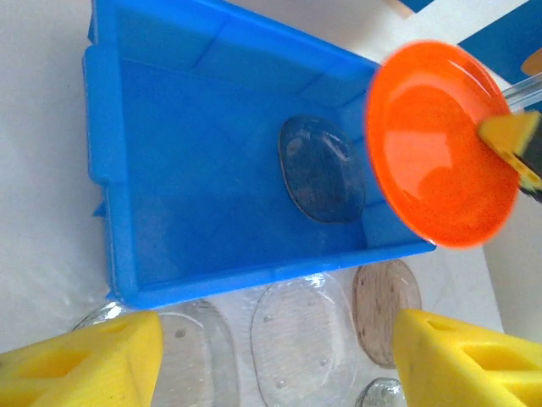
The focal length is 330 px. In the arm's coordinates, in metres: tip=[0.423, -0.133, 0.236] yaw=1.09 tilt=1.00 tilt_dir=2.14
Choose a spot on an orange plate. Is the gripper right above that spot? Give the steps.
Orange plate: pixel (450, 188)
Where the gripper would land: (107, 330)
Error right in the picture ≈ 0.191 m
Error up in the picture ≈ 0.101 m
Picture right, in the arm's axes = (cos(yaw), sin(yaw)) = (cos(1.09), sin(1.09)) = (0.462, 0.887)
Picture up, in the arm's axes = (-sin(yaw), cos(yaw)) = (-0.887, 0.462)
Move = error right × picture right + error up × picture up = 0.191 × (0.462, 0.887) + 0.101 × (-0.887, 0.462) = (-0.001, 0.216) m
New position = tip + move = (0.423, -0.133) + (-0.001, 0.216) = (0.422, 0.083) m
Distance to move = √((-0.001)² + 0.216²) = 0.216 m
Lined up (within 0.02 m)? 0.216 ≥ 0.02, so no
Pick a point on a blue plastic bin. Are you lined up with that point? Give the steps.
Blue plastic bin: pixel (196, 82)
Where the gripper would land: (107, 330)
Error right in the picture ≈ 0.047 m
Error up in the picture ≈ 0.250 m
Picture right, in the arm's axes = (cos(yaw), sin(yaw)) = (cos(1.09), sin(1.09)) = (0.462, 0.887)
Picture up, in the arm's axes = (-sin(yaw), cos(yaw)) = (-0.887, 0.462)
Move = error right × picture right + error up × picture up = 0.047 × (0.462, 0.887) + 0.250 × (-0.887, 0.462) = (-0.200, 0.157) m
New position = tip + move = (0.423, -0.133) + (-0.200, 0.157) = (0.223, 0.024) m
Distance to move = √((-0.200)² + 0.157²) = 0.254 m
Lined up (within 0.02 m)? 0.254 ≥ 0.02, so no
